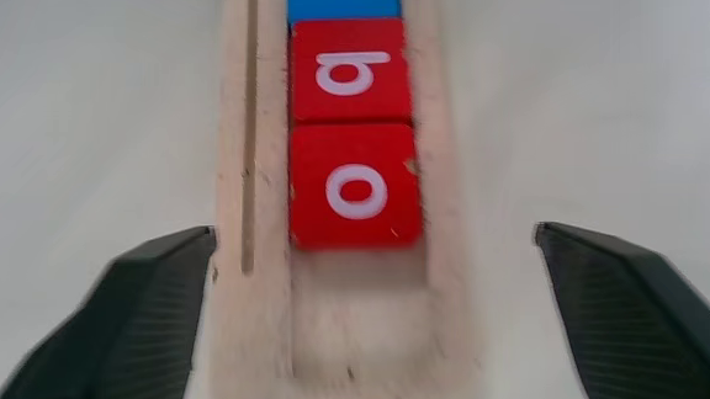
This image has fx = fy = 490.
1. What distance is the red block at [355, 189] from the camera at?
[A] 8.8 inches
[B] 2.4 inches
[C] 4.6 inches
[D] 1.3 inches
[C] 4.6 inches
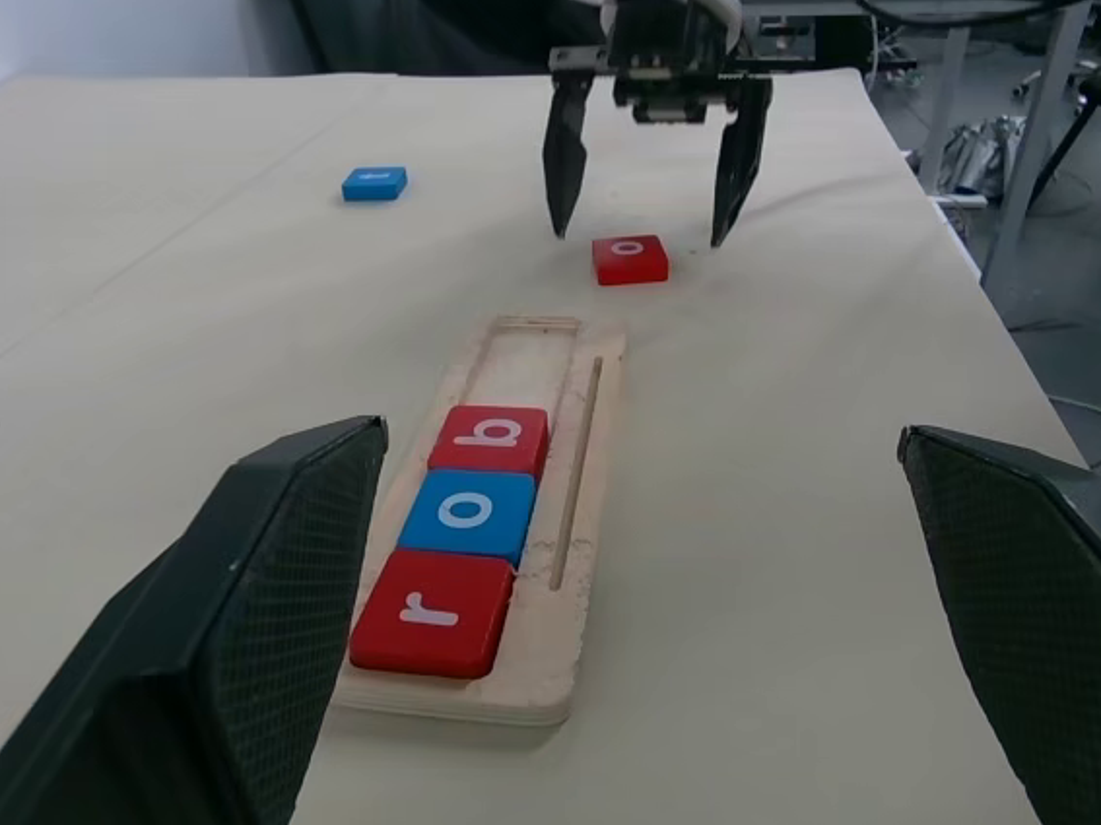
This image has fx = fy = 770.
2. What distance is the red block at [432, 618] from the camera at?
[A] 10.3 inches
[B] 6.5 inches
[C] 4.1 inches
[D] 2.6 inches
[B] 6.5 inches
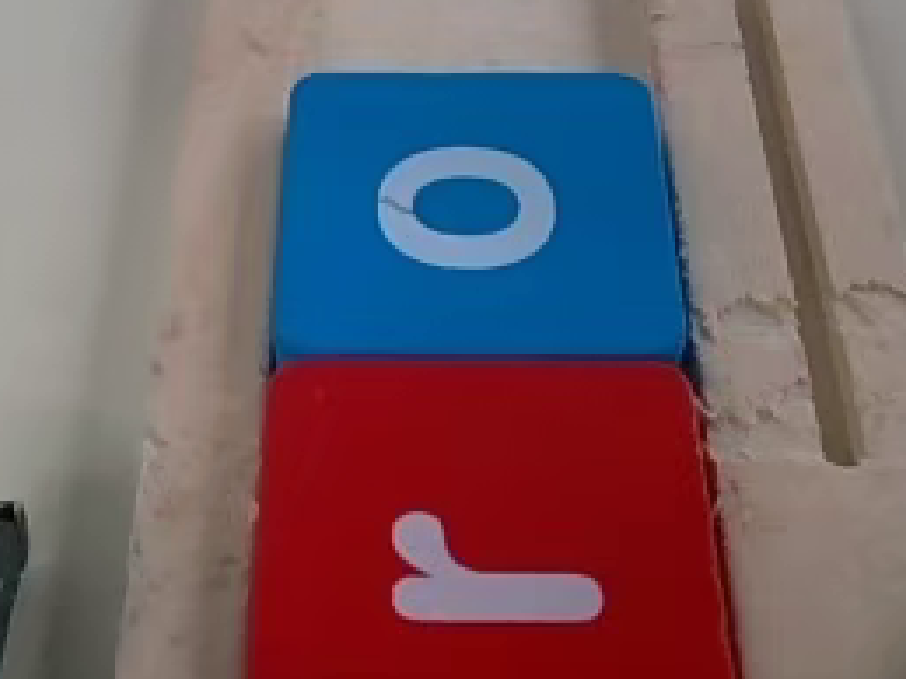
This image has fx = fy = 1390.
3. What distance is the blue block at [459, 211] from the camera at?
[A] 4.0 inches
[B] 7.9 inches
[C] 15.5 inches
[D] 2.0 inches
[A] 4.0 inches
